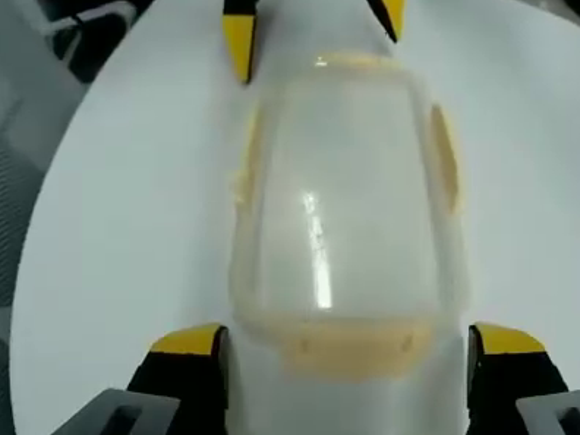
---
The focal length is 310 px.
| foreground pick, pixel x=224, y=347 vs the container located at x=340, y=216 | Pixel x=224, y=347 |
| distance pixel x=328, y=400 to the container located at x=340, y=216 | 3.6 inches |
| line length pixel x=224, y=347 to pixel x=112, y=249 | 3.5 inches |
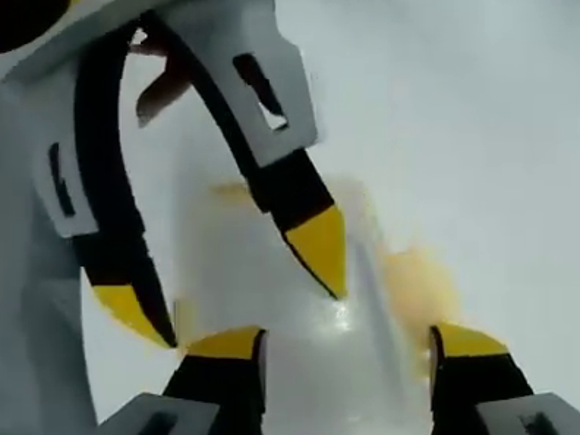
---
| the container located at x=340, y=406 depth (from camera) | 7.2 inches |
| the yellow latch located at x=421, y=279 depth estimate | 8.3 inches |
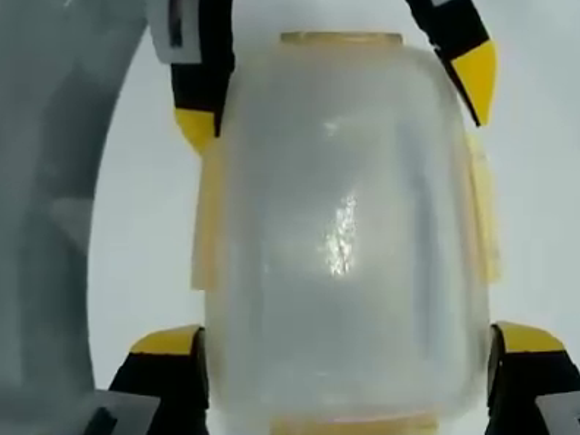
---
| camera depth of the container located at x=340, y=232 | 5.9 inches |
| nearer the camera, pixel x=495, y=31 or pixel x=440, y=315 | Pixel x=440, y=315 |
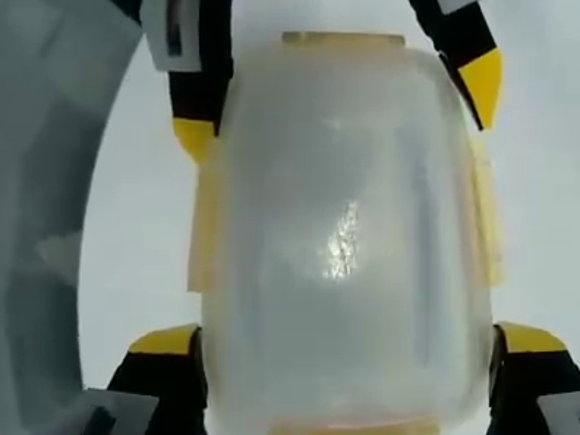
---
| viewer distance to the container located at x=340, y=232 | 6.0 inches |
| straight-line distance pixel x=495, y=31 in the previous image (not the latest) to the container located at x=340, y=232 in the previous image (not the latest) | 10.2 inches |
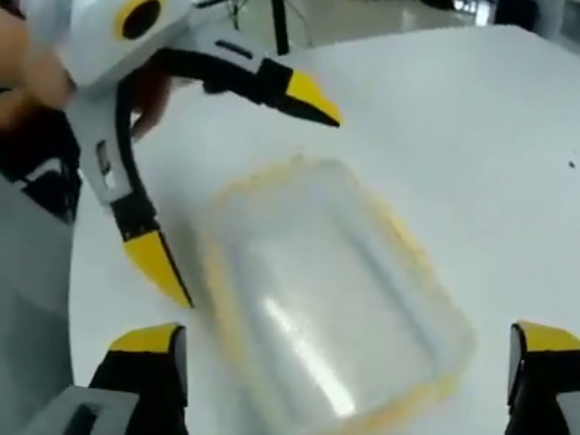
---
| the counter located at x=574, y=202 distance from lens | 9.3 inches |
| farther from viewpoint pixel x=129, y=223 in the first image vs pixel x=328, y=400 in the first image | Pixel x=129, y=223 in the first image |
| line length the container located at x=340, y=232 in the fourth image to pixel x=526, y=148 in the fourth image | 6.6 inches |
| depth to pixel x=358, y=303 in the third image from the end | 5.5 inches |
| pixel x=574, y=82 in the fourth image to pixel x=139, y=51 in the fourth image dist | 17.4 inches |
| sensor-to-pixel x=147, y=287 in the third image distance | 7.6 inches |
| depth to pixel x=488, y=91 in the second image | 10.9 inches |
